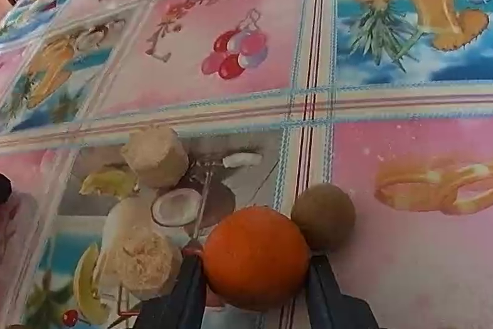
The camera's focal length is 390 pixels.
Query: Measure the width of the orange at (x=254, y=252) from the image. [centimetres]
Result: About 3.0 cm across.
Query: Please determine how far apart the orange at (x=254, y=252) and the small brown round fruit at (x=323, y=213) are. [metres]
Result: The distance is about 0.032 m.
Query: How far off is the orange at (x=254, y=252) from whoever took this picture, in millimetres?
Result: It's 103 mm away.
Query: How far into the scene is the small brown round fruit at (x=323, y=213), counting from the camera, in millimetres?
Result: I'd say 124 mm.
